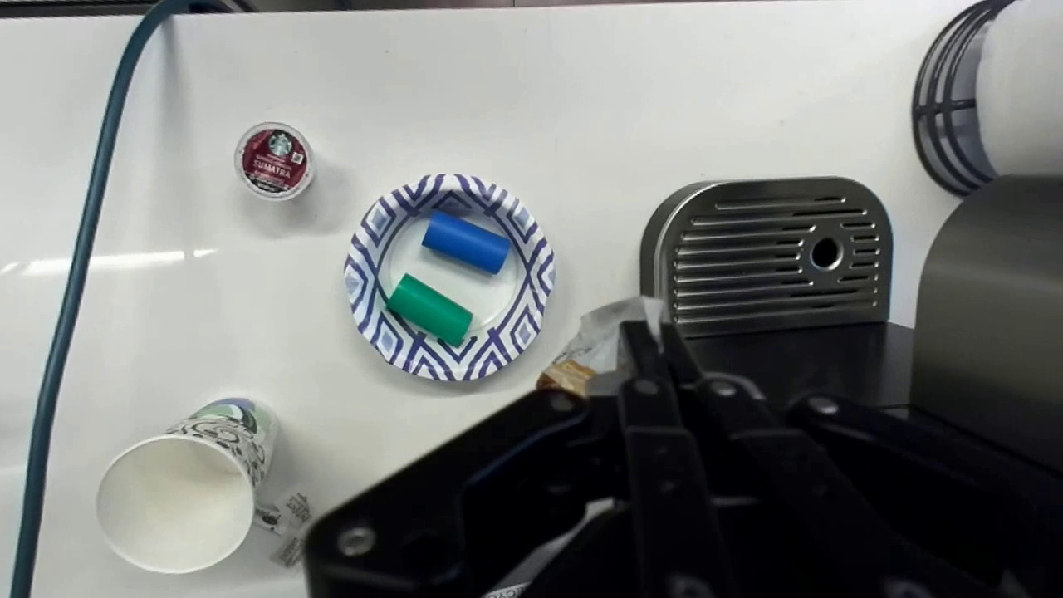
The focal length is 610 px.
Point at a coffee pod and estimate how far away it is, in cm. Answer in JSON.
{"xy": [275, 160], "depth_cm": 39.9}
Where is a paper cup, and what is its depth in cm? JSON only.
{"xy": [178, 502], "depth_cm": 41.2}
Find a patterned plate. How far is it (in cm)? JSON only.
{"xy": [532, 332], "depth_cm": 45.6}
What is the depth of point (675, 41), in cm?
47.3
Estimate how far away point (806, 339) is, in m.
0.462
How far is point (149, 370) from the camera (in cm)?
45.2
